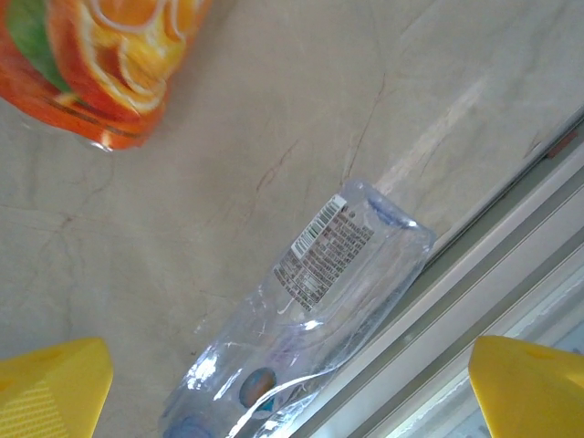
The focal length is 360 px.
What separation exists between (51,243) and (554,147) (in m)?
0.265

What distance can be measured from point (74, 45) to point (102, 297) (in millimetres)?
131

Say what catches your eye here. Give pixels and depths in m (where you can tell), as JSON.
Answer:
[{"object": "orange bottle", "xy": [100, 64], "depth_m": 0.109}, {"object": "clear bottle", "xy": [319, 310]}]

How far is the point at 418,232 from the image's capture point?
14.9 centimetres

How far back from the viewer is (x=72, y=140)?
16.7 centimetres

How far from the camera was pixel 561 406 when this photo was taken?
64mm

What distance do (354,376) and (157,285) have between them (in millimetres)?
128

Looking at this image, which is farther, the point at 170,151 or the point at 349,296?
the point at 170,151

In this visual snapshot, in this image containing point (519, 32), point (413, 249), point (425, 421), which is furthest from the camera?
point (425, 421)

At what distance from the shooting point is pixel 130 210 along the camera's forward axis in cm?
17.9

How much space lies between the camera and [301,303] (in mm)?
150

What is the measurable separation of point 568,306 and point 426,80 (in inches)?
6.39

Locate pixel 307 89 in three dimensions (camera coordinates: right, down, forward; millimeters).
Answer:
(10, -62, 170)

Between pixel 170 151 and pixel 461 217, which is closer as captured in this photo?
pixel 170 151

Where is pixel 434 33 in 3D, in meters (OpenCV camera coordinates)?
(0.070, -0.088, 0.167)

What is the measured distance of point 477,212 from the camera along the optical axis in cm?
19.3

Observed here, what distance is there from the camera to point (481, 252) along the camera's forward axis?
0.199 metres

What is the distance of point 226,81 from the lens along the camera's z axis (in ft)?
0.544
